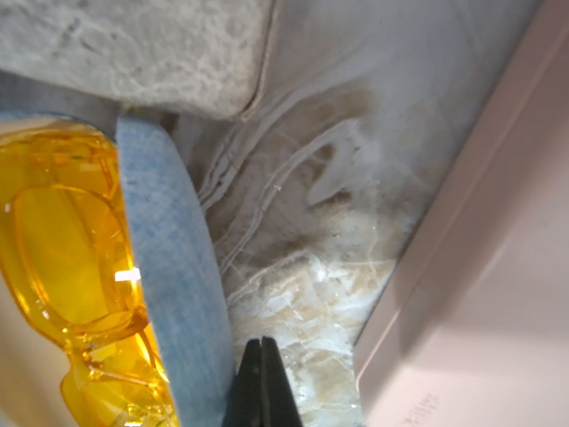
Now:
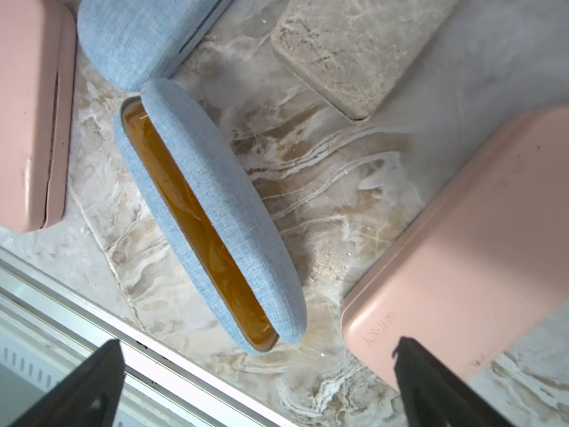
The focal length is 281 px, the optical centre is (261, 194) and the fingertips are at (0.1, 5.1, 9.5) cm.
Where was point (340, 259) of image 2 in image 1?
[327, 304]
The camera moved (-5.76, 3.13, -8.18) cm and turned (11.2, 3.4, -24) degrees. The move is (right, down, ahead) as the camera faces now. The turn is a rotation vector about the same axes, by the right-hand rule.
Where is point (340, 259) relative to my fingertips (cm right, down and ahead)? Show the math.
In image 1: (327, 304)
Lens distortion: small
Corrected for the turn = (327, 304) rotated by (-11.2, -3.4, 24) degrees = (249, 387)
Shift in y = 387 − 259 = 128 px
Pixels from centre = 387 − 194 = 193 px
Depth = (focal length × move down − pixels from centre × move ahead) ÷ shift = (281 × 3.13 − 193 × (-8.18)) ÷ 128 = (879.53 − (-1578.74)) ÷ 128 = 2458.27 ÷ 128 = 19.2 cm
Right of the camera ≈ 5.4 cm
Down from the camera ≈ 4.2 cm
From the fingertips = (right, down, depth) − fingertips = (5.4, 4.2, 19.2) − (0.1, 5.1, 9.5) = (5.3, -0.9, 9.7) cm
Between the fingers? no
